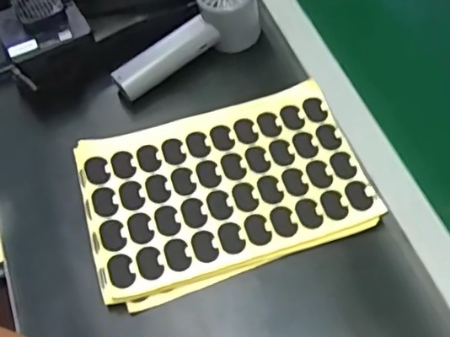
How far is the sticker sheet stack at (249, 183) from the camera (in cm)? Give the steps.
Edge pixels: (89, 242), (362, 167)
Physical size ≈ 24.0 cm
Size in pixels = √((362 - 89)² + (242 - 167)²) = 283 px
Focal length ≈ 550 px
Depth = focal length · physical size / size in pixels = 550 · 24.0 / 283 = 46.6 cm
